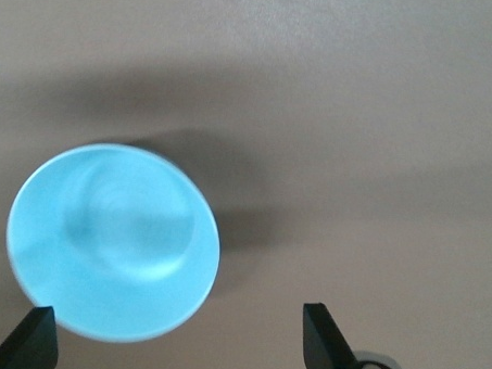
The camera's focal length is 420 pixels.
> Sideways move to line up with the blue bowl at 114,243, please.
Looks like 5.2 centimetres to the left.
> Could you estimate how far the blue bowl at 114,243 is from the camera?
It's about 28.6 centimetres away.
